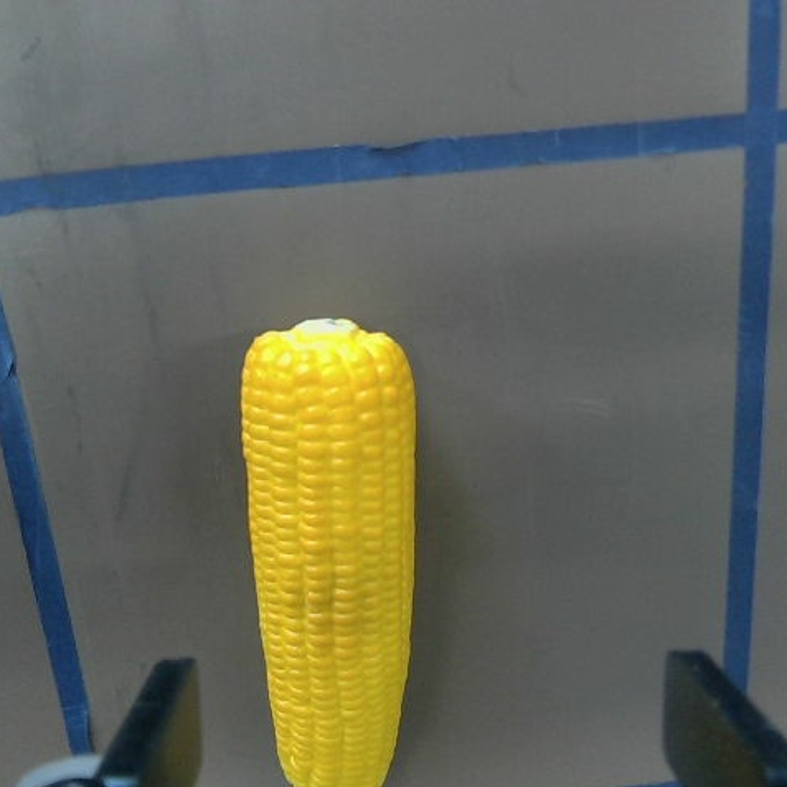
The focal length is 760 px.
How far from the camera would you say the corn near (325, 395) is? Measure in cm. approximately 19.4 centimetres
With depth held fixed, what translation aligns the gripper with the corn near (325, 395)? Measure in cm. left by 2.3 centimetres; up by 5.5 centimetres
